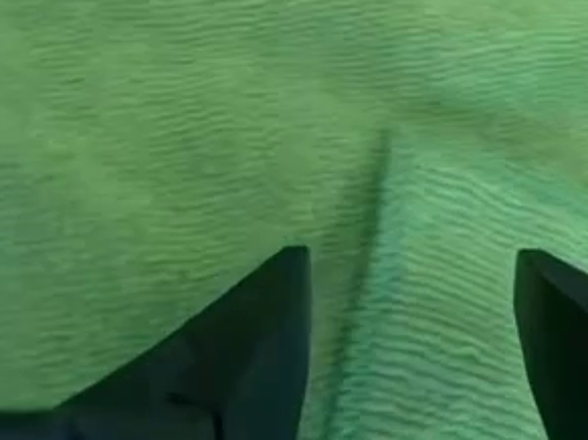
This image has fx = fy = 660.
the spot at pixel [508, 287] depth	4.9 inches
the spot at pixel [340, 432] observed depth	4.3 inches
the spot at pixel [556, 263] z-depth	3.9 inches
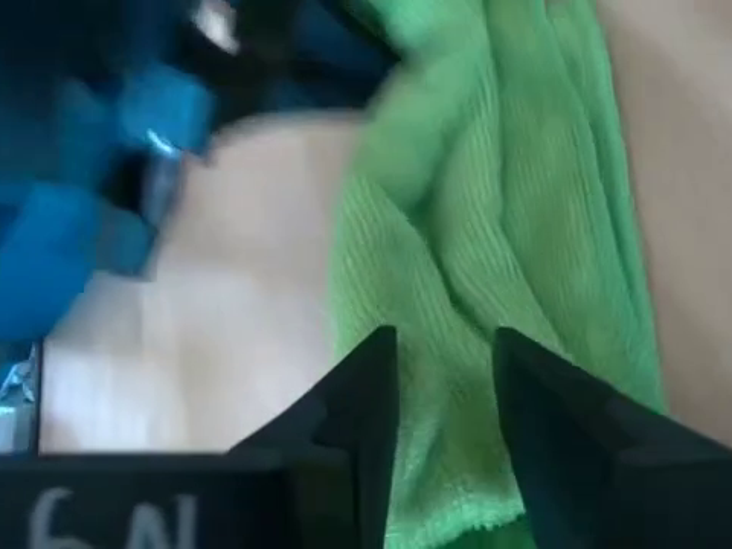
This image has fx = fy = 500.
the spot at pixel [453, 176] depth	5.6 inches
the spot at pixel [296, 293] observed depth	8.1 inches
the spot at pixel [677, 121] z-depth	4.2 inches
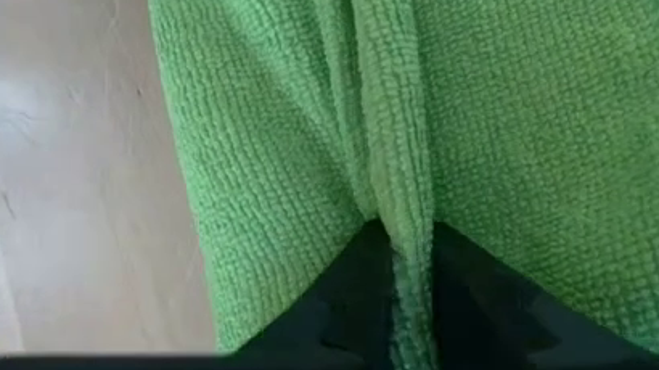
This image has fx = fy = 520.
the spot at pixel [587, 81] depth	3.8 inches
the spot at pixel [508, 82] observed depth	4.0 inches
the spot at pixel [479, 287] z-depth	3.0 inches
